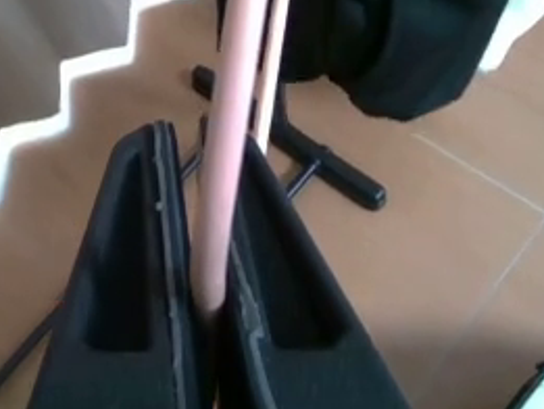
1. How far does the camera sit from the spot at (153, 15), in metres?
1.37
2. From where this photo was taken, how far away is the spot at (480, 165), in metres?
1.21
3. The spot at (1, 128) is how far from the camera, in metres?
1.22
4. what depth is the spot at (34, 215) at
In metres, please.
1.22
